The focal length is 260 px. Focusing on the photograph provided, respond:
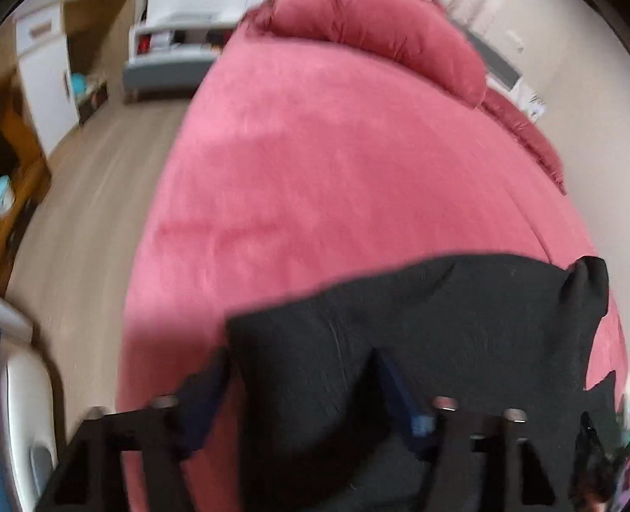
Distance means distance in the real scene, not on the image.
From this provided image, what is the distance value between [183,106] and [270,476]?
1410mm

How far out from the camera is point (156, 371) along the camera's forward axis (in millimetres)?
125

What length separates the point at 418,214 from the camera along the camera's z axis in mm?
242

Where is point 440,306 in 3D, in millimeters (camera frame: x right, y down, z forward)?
(91, 35, 172)

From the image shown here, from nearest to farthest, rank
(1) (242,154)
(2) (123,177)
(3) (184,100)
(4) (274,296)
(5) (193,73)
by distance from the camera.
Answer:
(4) (274,296), (1) (242,154), (2) (123,177), (5) (193,73), (3) (184,100)

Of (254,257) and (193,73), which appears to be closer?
(254,257)

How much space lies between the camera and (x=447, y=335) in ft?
0.522

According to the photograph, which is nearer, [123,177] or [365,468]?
[365,468]

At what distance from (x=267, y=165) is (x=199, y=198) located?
6.9 centimetres

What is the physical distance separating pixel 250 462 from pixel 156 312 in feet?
0.354

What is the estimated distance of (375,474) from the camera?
0.100m

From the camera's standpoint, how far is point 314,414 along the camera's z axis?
0.112m

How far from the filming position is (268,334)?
134 mm

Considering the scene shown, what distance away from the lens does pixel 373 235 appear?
213 millimetres

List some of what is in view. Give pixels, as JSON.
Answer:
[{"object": "white cupboard", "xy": [46, 81]}, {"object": "floor", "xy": [79, 204]}]

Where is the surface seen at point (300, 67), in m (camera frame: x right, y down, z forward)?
(-0.021, -0.355, 0.398)

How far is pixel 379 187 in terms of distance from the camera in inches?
9.73

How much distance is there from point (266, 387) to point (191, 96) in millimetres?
1468
